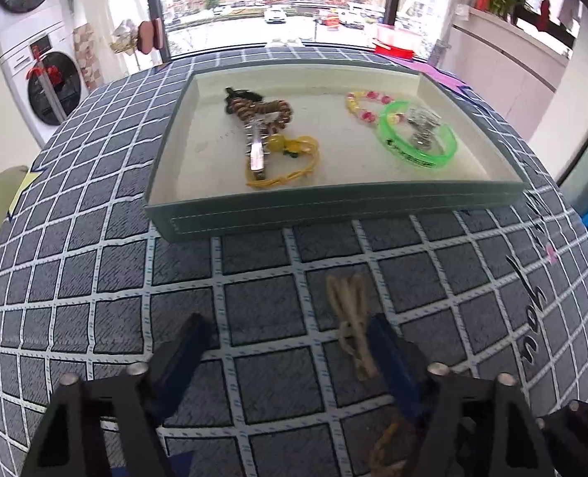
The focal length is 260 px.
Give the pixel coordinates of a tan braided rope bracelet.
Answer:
(351,318)

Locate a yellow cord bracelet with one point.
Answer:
(297, 161)

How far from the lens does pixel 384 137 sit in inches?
7.68

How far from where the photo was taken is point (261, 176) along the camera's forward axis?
16.6cm

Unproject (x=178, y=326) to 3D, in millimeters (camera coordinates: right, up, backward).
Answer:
(-60, -45, -118)

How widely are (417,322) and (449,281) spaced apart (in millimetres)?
38

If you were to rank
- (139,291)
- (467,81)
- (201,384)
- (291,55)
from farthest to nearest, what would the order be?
1. (467,81)
2. (291,55)
3. (139,291)
4. (201,384)

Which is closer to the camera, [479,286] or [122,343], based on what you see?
[122,343]

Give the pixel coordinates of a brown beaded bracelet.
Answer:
(260, 109)

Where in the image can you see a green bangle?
[418,148]

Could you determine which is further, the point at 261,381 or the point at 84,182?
the point at 84,182

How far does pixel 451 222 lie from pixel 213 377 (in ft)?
0.60

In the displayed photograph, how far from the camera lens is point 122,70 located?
1.22 metres

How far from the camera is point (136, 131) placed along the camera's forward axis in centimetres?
22.1

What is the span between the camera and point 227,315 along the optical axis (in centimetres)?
12.3

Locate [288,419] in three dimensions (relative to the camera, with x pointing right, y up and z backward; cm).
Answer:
(-0.2, -8.3, -9.6)

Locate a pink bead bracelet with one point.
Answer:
(362, 105)

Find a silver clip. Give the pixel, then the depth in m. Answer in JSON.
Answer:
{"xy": [258, 152], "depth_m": 0.168}

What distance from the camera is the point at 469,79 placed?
126.9 cm

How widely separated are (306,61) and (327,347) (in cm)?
28.8

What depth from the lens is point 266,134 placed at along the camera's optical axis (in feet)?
0.62

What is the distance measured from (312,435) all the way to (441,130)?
0.846 ft

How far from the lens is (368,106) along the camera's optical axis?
0.24 metres
